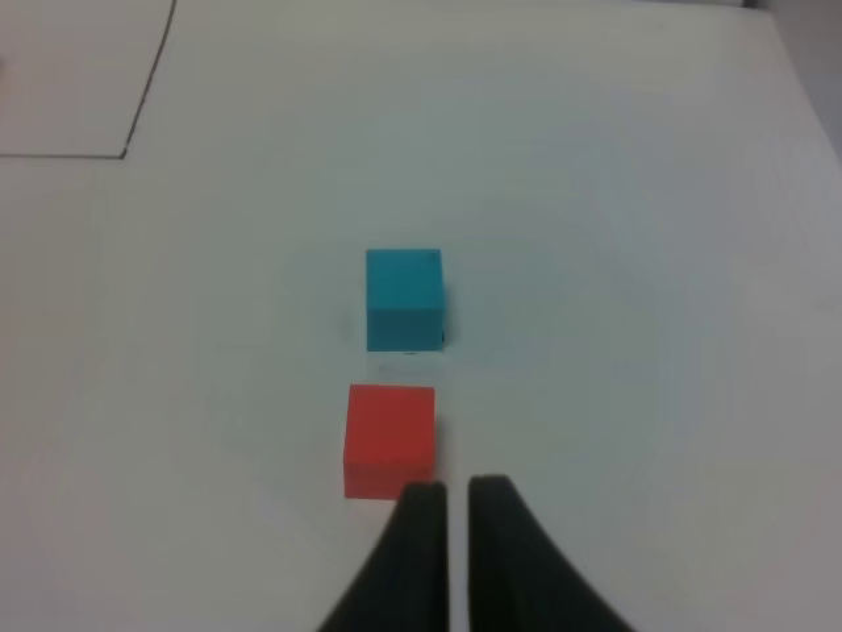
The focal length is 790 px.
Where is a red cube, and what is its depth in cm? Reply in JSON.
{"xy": [390, 441], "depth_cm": 36.2}
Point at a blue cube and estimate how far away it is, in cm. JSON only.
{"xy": [403, 299], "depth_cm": 41.2}
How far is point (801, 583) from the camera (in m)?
0.37
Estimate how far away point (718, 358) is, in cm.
45.2
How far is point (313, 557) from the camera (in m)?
0.37
